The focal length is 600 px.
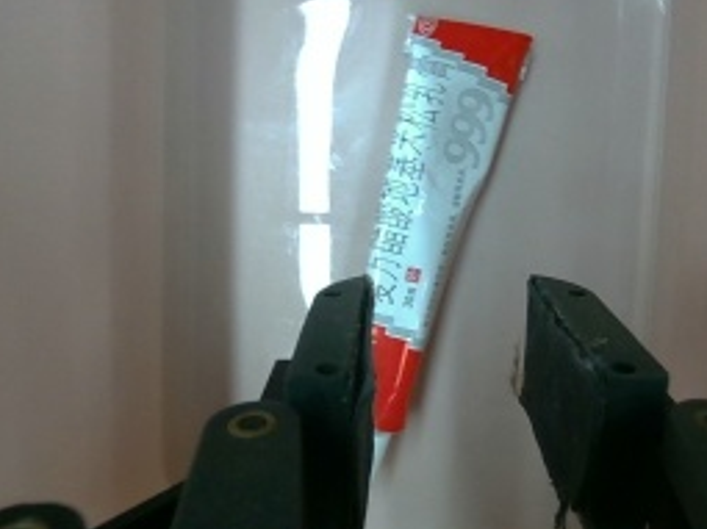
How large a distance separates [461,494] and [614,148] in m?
0.110

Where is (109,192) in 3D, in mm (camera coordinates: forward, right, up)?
(171, -66, 20)

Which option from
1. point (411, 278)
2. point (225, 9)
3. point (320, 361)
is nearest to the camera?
point (320, 361)

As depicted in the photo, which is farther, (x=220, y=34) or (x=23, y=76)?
(x=220, y=34)

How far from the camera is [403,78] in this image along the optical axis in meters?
0.175

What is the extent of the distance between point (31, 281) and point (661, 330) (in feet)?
0.568

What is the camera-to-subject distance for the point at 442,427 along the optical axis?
0.581 ft

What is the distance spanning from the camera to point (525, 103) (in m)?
0.168

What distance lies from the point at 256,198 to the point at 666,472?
14.6 cm

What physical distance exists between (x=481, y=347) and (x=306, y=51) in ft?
0.332

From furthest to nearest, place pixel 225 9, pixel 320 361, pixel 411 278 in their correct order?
pixel 225 9, pixel 411 278, pixel 320 361

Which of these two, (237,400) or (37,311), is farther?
(237,400)

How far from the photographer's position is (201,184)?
188 millimetres

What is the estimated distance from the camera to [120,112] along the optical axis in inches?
6.81

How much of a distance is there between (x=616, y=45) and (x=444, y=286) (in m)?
0.082

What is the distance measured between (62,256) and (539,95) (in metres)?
0.137

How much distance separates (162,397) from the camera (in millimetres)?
192

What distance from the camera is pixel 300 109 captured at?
0.181 m

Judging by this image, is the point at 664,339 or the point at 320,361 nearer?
the point at 320,361

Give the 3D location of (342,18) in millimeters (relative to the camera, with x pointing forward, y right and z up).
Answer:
(178, -3, 72)

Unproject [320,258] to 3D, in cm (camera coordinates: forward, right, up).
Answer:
(18.2, -1.0, 0.2)

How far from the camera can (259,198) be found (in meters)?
0.185

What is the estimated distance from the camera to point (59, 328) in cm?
16.7
